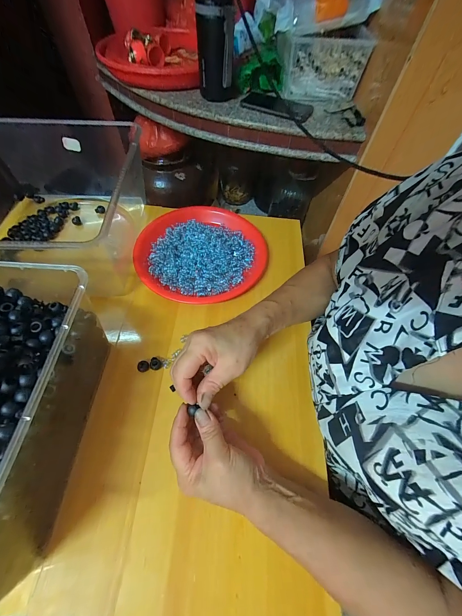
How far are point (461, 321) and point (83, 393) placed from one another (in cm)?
37.6

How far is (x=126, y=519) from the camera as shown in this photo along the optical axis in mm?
272

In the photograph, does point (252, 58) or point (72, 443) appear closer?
point (72, 443)

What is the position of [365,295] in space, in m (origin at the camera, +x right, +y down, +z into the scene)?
(0.132, -0.012, 0.249)

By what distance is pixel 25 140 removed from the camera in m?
0.565

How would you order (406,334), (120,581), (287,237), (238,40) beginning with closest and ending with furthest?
(406,334) < (120,581) < (287,237) < (238,40)

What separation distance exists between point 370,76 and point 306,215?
0.456 meters

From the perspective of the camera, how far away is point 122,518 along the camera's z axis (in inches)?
10.75

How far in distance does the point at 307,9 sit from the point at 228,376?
86.7 centimetres

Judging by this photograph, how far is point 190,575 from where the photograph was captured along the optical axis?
0.835ft

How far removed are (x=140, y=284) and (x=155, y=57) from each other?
70.9 cm

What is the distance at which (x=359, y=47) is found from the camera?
596 millimetres

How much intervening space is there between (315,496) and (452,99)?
705 millimetres

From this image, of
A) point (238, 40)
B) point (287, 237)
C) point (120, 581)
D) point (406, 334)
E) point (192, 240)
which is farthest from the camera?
point (238, 40)

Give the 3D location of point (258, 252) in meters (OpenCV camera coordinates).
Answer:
(0.052, -0.103, 0.467)

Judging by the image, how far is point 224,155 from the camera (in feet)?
3.471

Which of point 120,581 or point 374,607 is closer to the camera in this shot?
point 374,607

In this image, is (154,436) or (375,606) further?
(154,436)

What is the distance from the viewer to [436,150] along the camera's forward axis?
1.797 feet

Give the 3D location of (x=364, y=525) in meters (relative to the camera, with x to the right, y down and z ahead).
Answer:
(0.137, 0.223, 0.259)

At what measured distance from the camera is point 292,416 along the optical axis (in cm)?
34.9

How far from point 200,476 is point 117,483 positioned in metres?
0.114

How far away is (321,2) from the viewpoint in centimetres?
59.9
